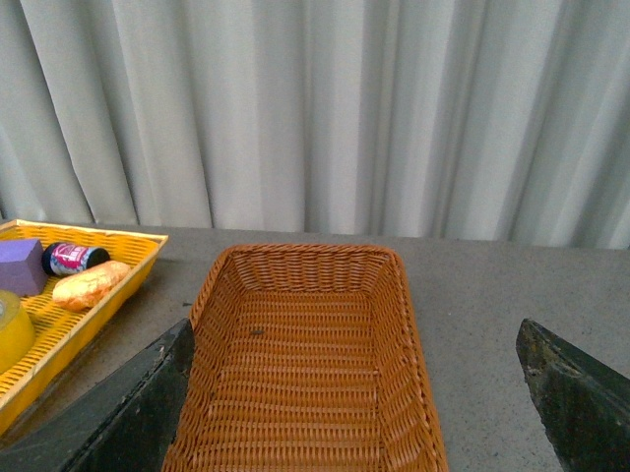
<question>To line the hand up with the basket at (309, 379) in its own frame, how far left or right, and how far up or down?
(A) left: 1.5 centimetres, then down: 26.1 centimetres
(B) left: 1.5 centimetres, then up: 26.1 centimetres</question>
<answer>A</answer>
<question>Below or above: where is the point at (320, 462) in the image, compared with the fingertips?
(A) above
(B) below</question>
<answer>B</answer>
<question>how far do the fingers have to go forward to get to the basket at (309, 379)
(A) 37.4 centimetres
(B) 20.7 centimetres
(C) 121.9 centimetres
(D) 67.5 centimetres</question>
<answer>B</answer>
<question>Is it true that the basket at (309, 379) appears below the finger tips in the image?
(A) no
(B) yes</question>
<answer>B</answer>
